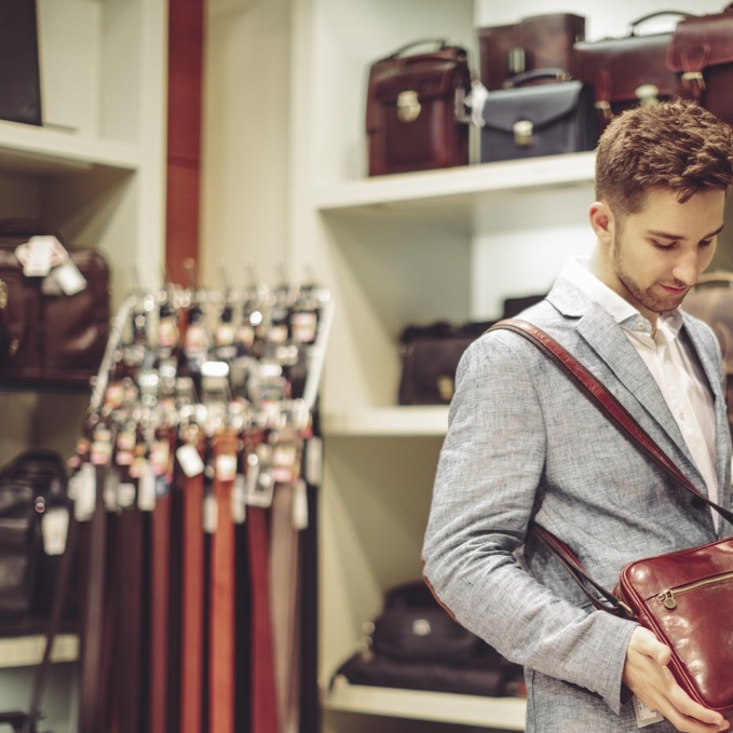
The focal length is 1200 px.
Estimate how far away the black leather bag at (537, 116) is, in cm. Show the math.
Endpoints: (475, 120), (594, 105)
Real size ≈ 29.3 cm
Apparent size = √((594 - 475)² + (120 - 105)²) = 120 px
Distance = focal length × real size / apparent size = 1200 × 29.3 / 120 = 293.0 cm
